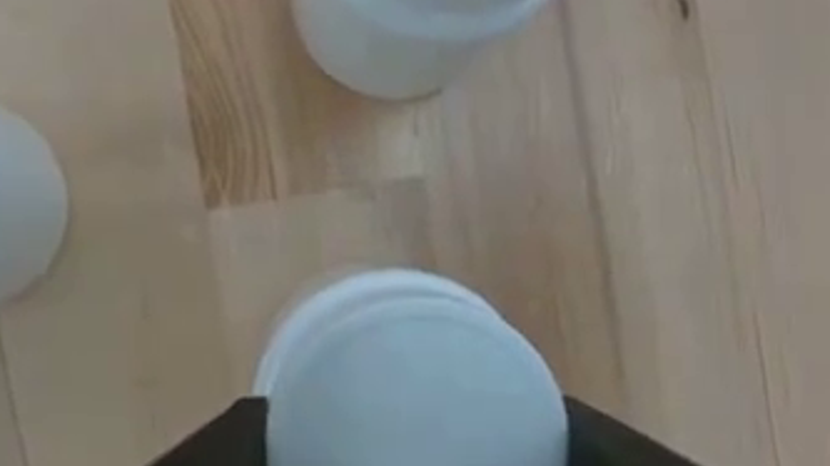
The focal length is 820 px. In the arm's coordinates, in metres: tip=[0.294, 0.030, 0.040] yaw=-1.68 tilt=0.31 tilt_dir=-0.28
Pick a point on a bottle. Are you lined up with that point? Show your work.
Bottle: pixel (417, 429)
Going straight down, the gripper lands at: (404, 430)
Offset right in the image: about 0.000 m
Offset up in the image: about 0.003 m
Image right, in the arm's axes = (cos(yaw), sin(yaw)) = (cos(-1.68), sin(-1.68)) = (-0.109, -0.994)
Image up, in the arm's axes = (-sin(yaw), cos(yaw)) = (0.994, -0.109)
Move = offset right * image right + offset up * image up = 0.000 * (-0.109, -0.994) + 0.003 * (0.994, -0.109) = (0.003, 0.000) m
New position = tip + move = (0.294, 0.030) + (0.003, 0.000) = (0.297, 0.030) m
Distance to move = sqrt(0.003^2 + 0.000^2) = 0.003 m
Lined up (within 0.02 m)? 0.003 < 0.02, so yes
